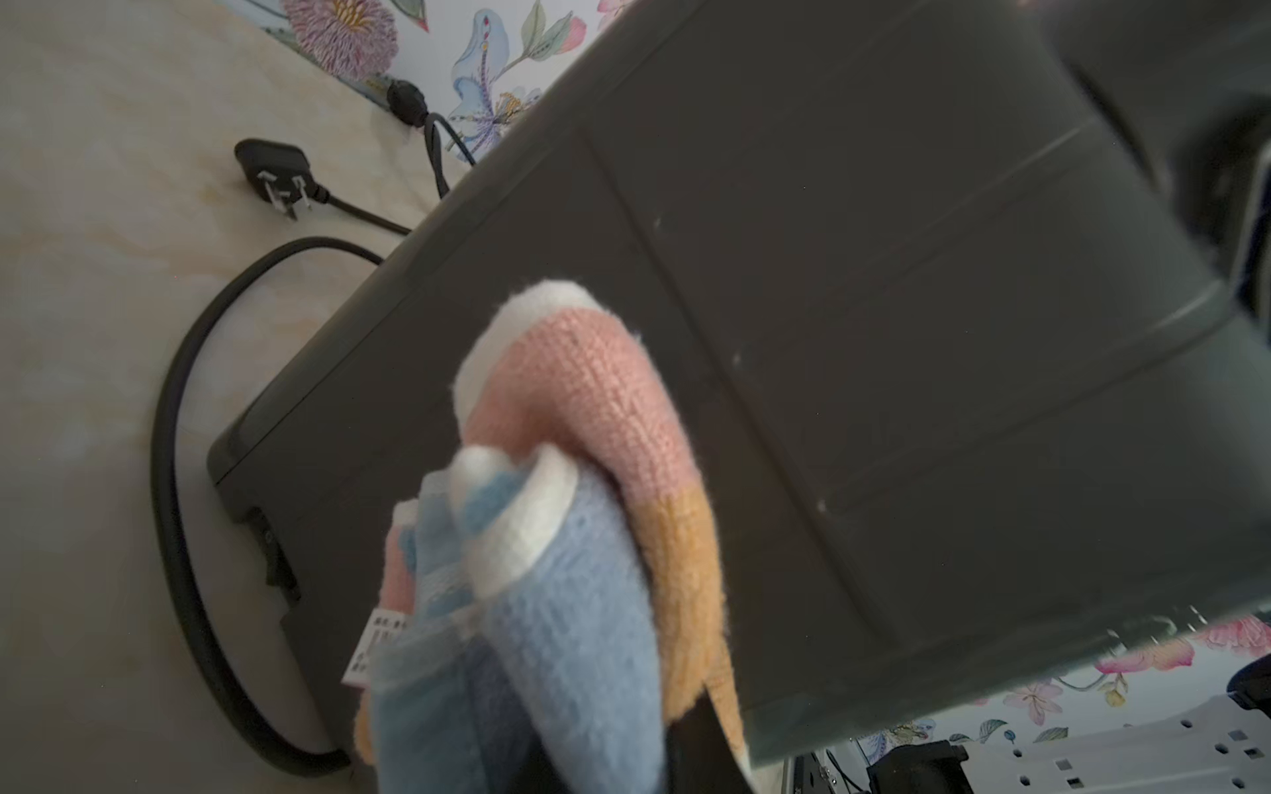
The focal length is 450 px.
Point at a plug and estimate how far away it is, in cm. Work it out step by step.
Location: (275, 163)
Edge pixels: (254, 189), (304, 154)
Span in the image = sqrt((304 - 254)**2 + (189 - 154)**2) = 61 px
True span ~ 3.3 cm
Depth = focal length * true span / span in the image = 450 * 3.3 / 61 = 24.3 cm
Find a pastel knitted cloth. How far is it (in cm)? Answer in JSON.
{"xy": [558, 378], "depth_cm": 6.3}
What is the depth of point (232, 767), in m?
0.140
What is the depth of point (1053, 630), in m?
0.098
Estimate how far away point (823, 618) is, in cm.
11.1
